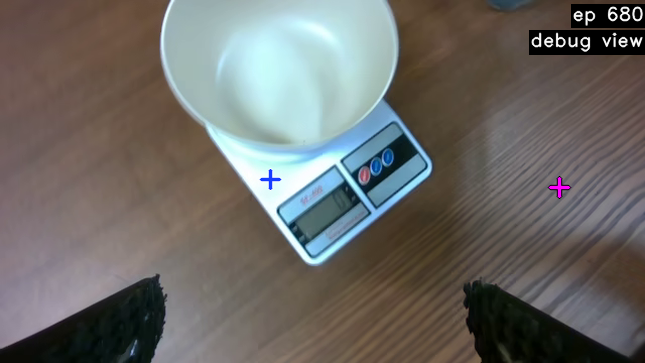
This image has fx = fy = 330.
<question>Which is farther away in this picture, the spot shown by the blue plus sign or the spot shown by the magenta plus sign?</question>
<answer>The spot shown by the magenta plus sign</answer>
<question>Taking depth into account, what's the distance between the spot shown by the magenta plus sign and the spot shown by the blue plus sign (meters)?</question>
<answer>0.296 meters</answer>
